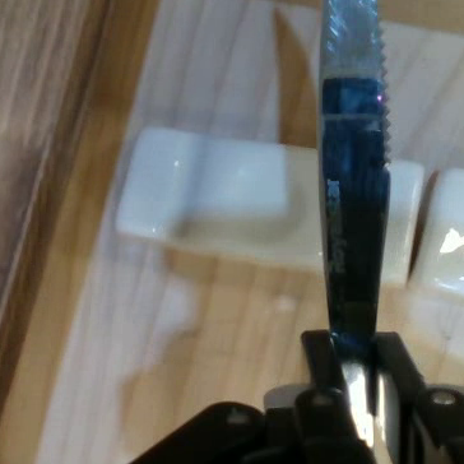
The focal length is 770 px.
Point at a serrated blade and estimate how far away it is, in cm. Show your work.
Position in the image: (360, 222)
Edge pixels: (320, 150), (385, 148)
Size in pixels = √((385 − 320)² + (150 − 148)²) = 65 px
Actual size ≈ 1.3 cm
Depth = focal length × actual size / size in pixels = 770 × 1.3 / 65 = 15.4 cm
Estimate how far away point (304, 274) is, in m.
0.283
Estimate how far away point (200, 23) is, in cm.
29.8
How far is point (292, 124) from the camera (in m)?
0.288
